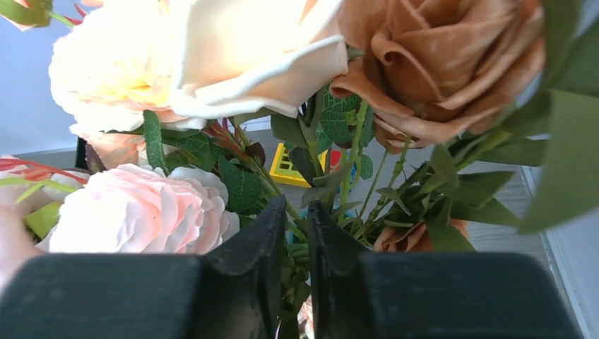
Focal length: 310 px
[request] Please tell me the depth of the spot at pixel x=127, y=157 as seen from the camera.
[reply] 15.6 cm
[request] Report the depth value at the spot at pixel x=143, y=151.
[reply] 15.5 cm
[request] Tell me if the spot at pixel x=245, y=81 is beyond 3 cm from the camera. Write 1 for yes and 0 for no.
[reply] 1
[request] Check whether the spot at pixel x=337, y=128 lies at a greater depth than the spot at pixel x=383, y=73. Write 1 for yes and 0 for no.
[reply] 1
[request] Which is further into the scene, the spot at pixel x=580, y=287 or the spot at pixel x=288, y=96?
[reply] the spot at pixel x=580, y=287
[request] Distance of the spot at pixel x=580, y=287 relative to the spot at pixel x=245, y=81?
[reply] 55.6 cm
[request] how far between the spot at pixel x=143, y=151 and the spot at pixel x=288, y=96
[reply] 11.6 cm
